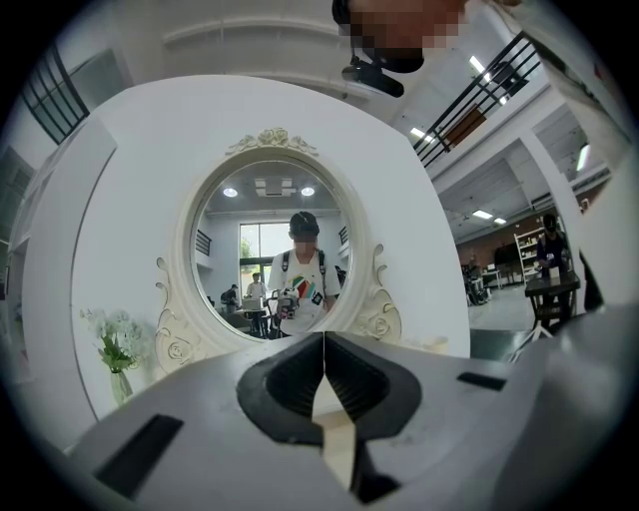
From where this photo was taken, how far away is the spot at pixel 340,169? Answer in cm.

The spot at pixel 340,169 sits about 48.2 cm away.

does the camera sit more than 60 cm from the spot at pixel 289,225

No.

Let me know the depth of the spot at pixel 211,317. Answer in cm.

The depth is 29.7 cm.

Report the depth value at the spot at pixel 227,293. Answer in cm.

Roughly 34.4 cm from the viewpoint.

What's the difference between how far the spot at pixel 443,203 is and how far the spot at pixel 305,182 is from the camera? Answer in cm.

About 231.9 cm.

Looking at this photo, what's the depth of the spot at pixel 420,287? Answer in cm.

Somewhere near 47.7 cm.

